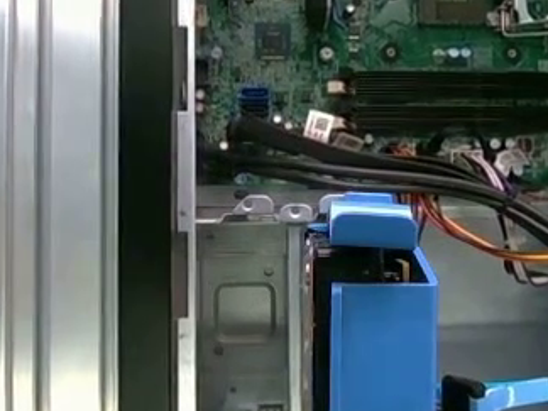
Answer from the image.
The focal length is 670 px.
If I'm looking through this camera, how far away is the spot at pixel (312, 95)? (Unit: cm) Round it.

40 cm

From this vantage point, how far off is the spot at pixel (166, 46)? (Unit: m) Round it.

0.24 m

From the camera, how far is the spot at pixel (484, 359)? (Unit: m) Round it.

0.41 m

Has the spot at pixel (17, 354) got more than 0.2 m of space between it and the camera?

yes

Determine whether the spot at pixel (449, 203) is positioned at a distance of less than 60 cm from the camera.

yes

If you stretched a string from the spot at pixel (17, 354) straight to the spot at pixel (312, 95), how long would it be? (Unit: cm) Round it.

24 cm

